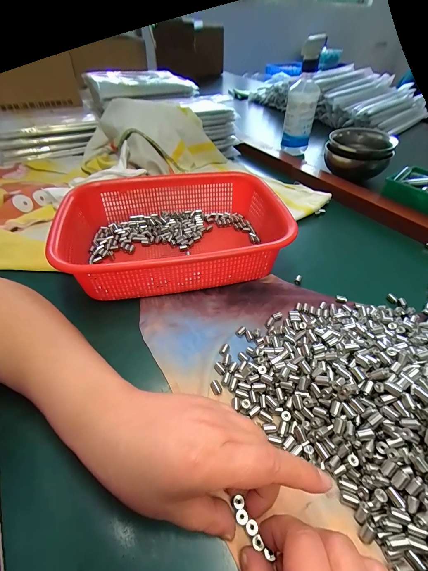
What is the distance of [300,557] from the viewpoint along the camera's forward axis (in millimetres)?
131

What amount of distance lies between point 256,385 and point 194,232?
25.2cm

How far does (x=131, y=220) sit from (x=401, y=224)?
0.461 meters

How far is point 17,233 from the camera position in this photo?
409 millimetres

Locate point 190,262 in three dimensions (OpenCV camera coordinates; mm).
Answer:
(-25, -24, 279)

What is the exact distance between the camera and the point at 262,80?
210.5 centimetres

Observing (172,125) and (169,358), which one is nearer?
(169,358)

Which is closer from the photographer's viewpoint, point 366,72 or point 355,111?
point 355,111

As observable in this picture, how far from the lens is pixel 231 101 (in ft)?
3.605

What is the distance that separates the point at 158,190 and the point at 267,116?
33.88 inches

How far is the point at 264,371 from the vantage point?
24.4 cm

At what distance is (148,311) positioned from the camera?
31.4cm

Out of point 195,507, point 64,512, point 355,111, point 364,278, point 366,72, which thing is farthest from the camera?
point 366,72

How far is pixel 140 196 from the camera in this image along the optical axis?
1.400ft

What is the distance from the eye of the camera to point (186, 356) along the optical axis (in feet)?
0.899

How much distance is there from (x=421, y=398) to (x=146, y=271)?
0.263 meters

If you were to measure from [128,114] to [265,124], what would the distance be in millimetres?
710

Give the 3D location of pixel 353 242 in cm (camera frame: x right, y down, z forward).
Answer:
(25.9, -8.0, 48.9)

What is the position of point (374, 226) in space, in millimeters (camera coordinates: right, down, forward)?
(294, -107, 482)

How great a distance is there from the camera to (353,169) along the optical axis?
53.9 cm

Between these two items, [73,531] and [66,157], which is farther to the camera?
[66,157]

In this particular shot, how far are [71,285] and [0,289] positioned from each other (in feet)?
0.361

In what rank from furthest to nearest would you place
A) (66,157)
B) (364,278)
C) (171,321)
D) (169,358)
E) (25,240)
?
(66,157), (364,278), (25,240), (171,321), (169,358)
